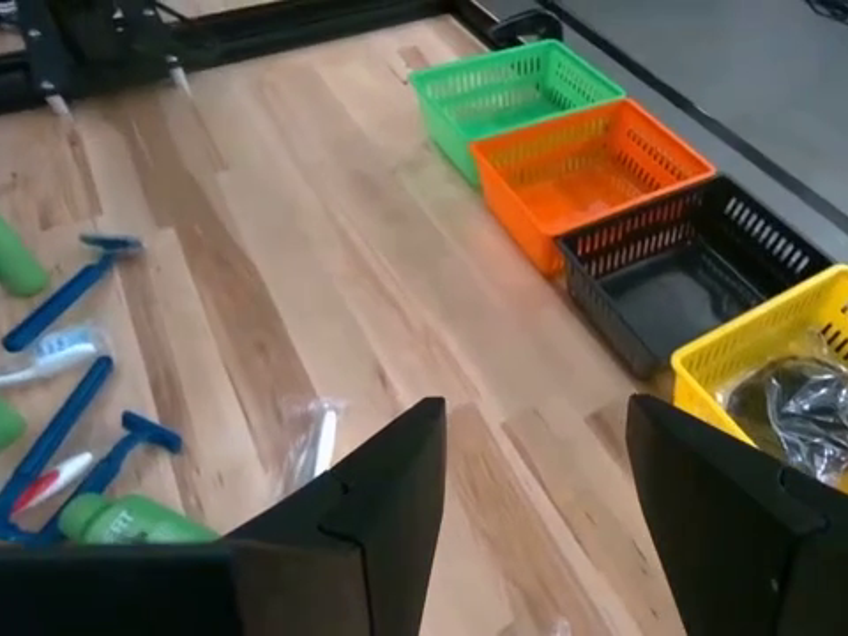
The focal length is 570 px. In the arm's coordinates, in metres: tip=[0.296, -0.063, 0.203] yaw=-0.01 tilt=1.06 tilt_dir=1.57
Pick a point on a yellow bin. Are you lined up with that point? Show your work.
Yellow bin: pixel (834, 363)
Where the gripper would land if lowered straight down: below the image
Offset right in the image ≈ 0.213 m
Offset up in the image ≈ 0.162 m
Image right, in the arm's axes = (cos(yaw), sin(yaw)) = (cos(-0.01), sin(-0.01)) = (1.000, -0.010)
Image up, in the arm's axes = (-sin(yaw), cos(yaw)) = (0.010, 1.000)
Move = offset right × image right + offset up × image up = 0.213 × (1.000, -0.010) + 0.162 × (0.010, 1.000) = (0.215, 0.160) m
Target = tip + move = (0.296, -0.063) + (0.215, 0.160) = (0.511, 0.097) m
Distance to move = √(0.215² + 0.160²) = 0.268 m
Lined up (within 0.02 m)? 0.268 ≥ 0.02, so no
